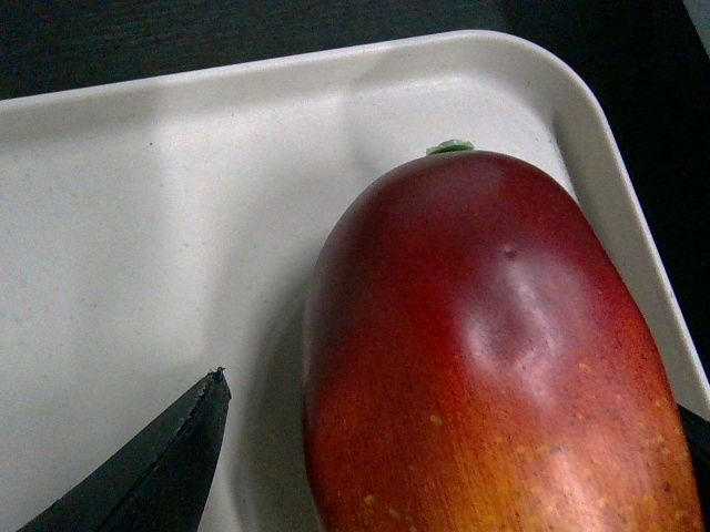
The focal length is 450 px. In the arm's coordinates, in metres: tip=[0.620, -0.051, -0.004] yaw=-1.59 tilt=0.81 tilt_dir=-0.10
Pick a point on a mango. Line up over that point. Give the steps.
Mango: pixel (488, 366)
Spot straight below the gripper: (405, 376)
Offset right in the picture: about 0.006 m
Offset up in the picture: about -0.001 m
Picture right, in the arm's axes = (cos(yaw), sin(yaw)) = (cos(-1.59), sin(-1.59)) = (-0.019, -1.000)
Picture up, in the arm's axes = (-sin(yaw), cos(yaw)) = (1.000, -0.019)
Move = offset right * picture right + offset up * picture up = 0.006 * (-0.019, -1.000) + (-0.001) * (1.000, -0.019) = (-0.001, -0.006) m
Target = tip + move = (0.620, -0.051) + (-0.001, -0.006) = (0.619, -0.057) m
Distance to move = sqrt((-0.001)^2 + (-0.006)^2) = 0.006 m
Lined up to begin with (within 0.02 m)? 0.006 < 0.02, so yes
